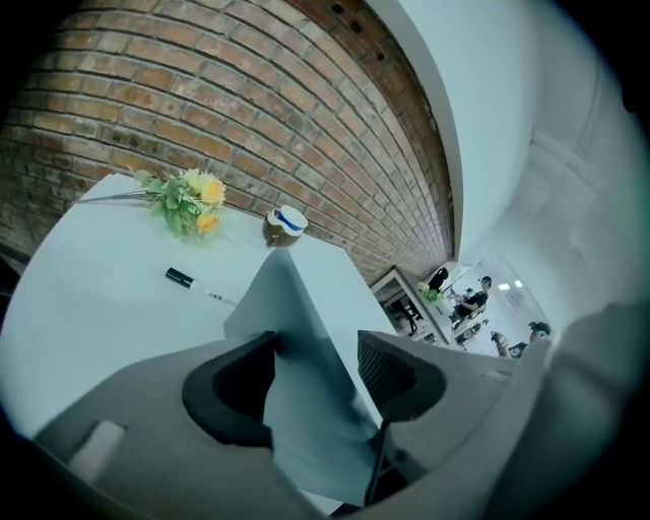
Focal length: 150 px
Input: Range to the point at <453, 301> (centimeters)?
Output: 268.8 centimeters.
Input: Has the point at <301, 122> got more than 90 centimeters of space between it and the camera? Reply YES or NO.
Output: NO.
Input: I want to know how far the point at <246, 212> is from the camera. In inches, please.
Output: 19.4 inches.
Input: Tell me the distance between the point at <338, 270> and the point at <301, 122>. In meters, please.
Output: 0.469 meters.
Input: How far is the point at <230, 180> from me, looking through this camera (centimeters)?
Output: 39.5 centimeters.
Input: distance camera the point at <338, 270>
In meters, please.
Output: 0.504 meters.
